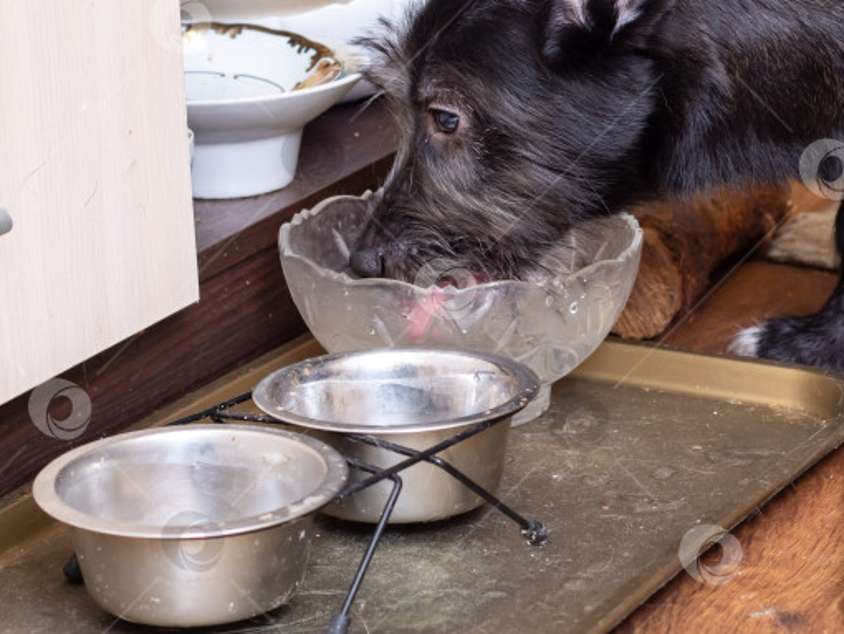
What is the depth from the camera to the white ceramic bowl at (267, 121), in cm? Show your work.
Opposite edges: (184, 80), (360, 80)
True size parallel to the image plane ~ 24.0 cm
Apparent size = 360 - 184 = 176 px
Focal length ~ 1680 px
Distance from the camera = focal length * true size / apparent size = 1680 * 24.0 / 176 = 229.1 cm
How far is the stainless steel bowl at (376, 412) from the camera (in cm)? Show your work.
Opposite edges: (253, 392), (537, 392)
True size parallel to the image plane ~ 31.4 cm
Apparent size = 537 - 253 = 284 px
Distance from the camera = focal length * true size / apparent size = 1680 * 31.4 / 284 = 185.7 cm
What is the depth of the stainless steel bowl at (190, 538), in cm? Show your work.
Opposite edges: (33, 485), (345, 485)
True size parallel to the image plane ~ 29.7 cm
Apparent size = 345 - 33 = 312 px
Distance from the camera = focal length * true size / apparent size = 1680 * 29.7 / 312 = 159.9 cm
